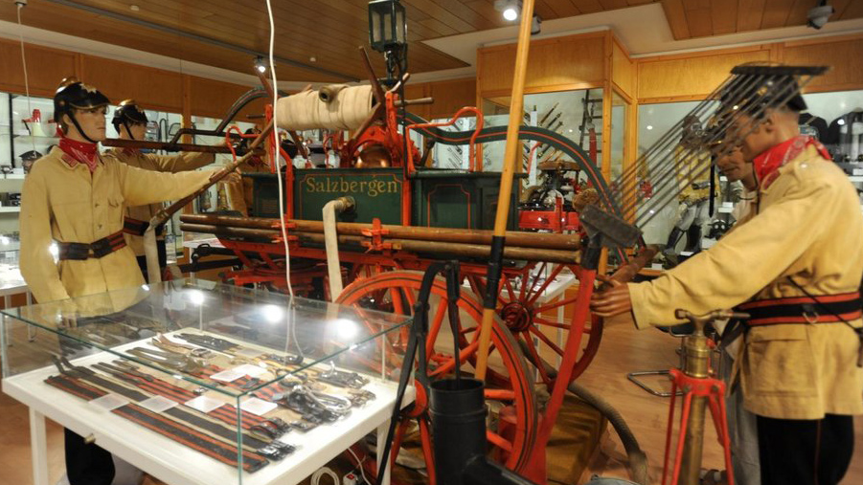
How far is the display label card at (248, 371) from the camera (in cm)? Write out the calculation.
Edges: (236, 366), (267, 373)
True size ≈ 9.6 cm
Size in the image = √((267 - 236)² + (373 - 366)²) = 32 px
Focal length ≈ 570 px
Depth = focal length × true size / size in the image = 570 × 9.6 / 32 = 171.0 cm
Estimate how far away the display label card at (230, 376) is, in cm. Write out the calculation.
Edges: (210, 378), (246, 372)
True size ≈ 10.6 cm
Size in the image = √((246 - 210)² + (378 - 372)²) = 36 px
Depth = focal length × true size / size in the image = 570 × 10.6 / 36 = 167.8 cm
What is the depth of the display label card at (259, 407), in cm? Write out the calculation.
Edges: (241, 402), (272, 410)
True size ≈ 9.1 cm
Size in the image = √((272 - 241)² + (410 - 402)²) = 32 px
Depth = focal length × true size / size in the image = 570 × 9.1 / 32 = 162.1 cm
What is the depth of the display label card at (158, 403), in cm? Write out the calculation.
Edges: (138, 403), (177, 403)
True size ≈ 11.9 cm
Size in the image = 177 - 138 = 39 px
Depth = focal length × true size / size in the image = 570 × 11.9 / 39 = 173.9 cm
